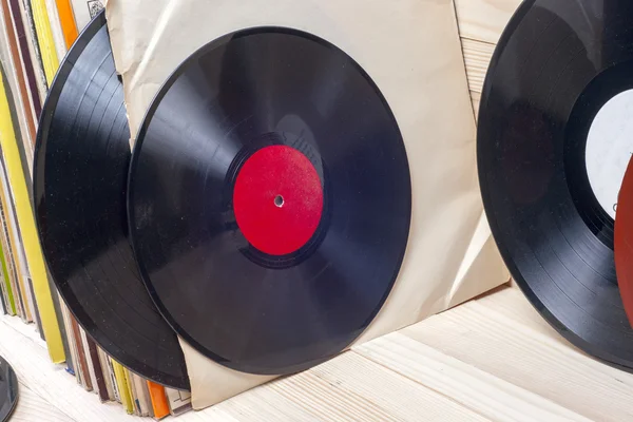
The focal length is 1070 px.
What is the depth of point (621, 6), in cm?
89.0
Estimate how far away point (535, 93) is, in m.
0.964
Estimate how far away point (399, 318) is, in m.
1.038
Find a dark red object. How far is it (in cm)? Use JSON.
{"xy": [277, 199], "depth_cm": 93.1}
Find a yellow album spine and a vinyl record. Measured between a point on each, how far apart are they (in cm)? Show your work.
Yellow album spine: at (122, 386), depth: about 92.5 cm
Vinyl record: at (97, 213), depth: about 87.0 cm
Difference across the image: about 15.0 cm
Depth difference = 92.5 - 87.0 = 5.5 cm
Total distance = sqrt(difference across the image^2 + depth difference^2) = sqrt(15.0^2 + 5.5^2) = 16.0 cm
